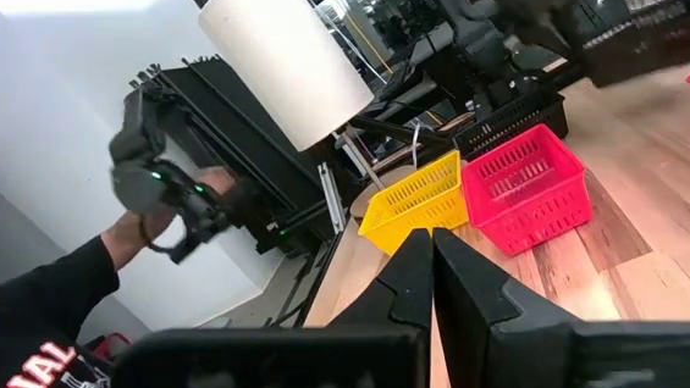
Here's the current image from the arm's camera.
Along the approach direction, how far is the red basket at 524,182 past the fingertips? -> 363 mm.
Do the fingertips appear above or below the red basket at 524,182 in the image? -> Below.
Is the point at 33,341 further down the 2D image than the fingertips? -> Yes.
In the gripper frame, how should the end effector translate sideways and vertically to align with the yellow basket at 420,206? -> Right: 20 mm, then down: 149 mm.
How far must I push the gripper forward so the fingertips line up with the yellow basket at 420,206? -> 345 mm.
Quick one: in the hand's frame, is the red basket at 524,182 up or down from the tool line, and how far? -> Down: 124 mm.
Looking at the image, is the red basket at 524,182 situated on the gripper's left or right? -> Right.
